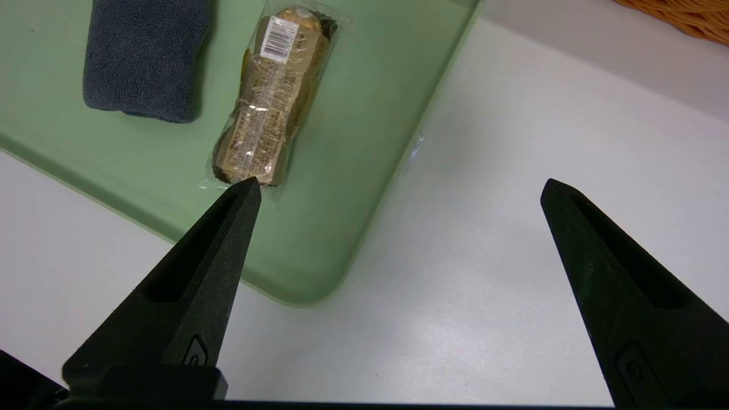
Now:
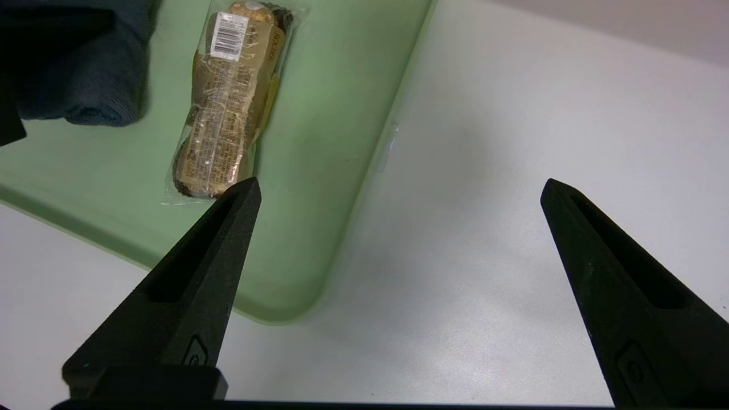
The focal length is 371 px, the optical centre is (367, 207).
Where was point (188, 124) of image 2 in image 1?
[232, 116]
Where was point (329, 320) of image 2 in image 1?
[344, 306]
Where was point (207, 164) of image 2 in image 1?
[248, 155]
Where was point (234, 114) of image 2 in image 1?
[278, 112]
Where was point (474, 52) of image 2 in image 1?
[497, 76]
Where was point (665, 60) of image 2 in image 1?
[663, 102]
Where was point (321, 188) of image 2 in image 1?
[347, 185]
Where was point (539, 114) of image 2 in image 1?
[550, 139]
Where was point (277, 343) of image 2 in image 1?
[294, 322]
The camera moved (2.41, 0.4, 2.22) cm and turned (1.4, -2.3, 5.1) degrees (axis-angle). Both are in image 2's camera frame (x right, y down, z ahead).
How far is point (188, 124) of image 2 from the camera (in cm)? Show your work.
Same point in image 1: (232, 116)
Lens distortion: small
With the camera's turn undone = (232, 116) rotated by (-1.4, 2.3, -5.1) degrees = (242, 138)
Shift in x = 242 - 188 = 54 px
Pixels from centre = 242 - 367 = -125 px
Depth = (focal length × move right - pixels from centre × move ahead) / shift = (371 × 2.41 - (-125) × 2.22) / 54 = (894.11 - (-277.5)) / 54 = 1171.61 / 54 = 21.7 cm
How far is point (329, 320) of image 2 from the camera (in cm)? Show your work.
Same point in image 1: (344, 306)
Lens distortion: small
With the camera's turn undone = (344, 306) rotated by (-1.4, 2.3, -5.1) degrees = (368, 317)
Shift in x = 368 - 329 = 39 px
Pixels from centre = 368 - 367 = 1 px
Depth = (focal length × move right - pixels from centre × move ahead) / shift = (371 × 2.41 - 1 × 2.22) / 39 = (894.11 - 2.22) / 39 = 891.89 / 39 = 22.9 cm
